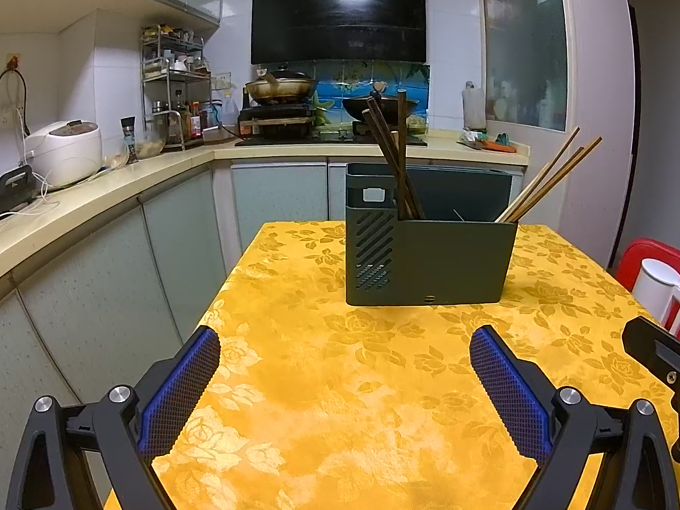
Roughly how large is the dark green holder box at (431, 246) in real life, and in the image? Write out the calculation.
Actual size ≈ 17.1 cm
Edge pixels: (431, 166), (431, 304)
Size in the image = 304 − 166 = 138 px
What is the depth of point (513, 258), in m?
0.496
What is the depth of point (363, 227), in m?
0.347
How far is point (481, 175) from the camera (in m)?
0.356
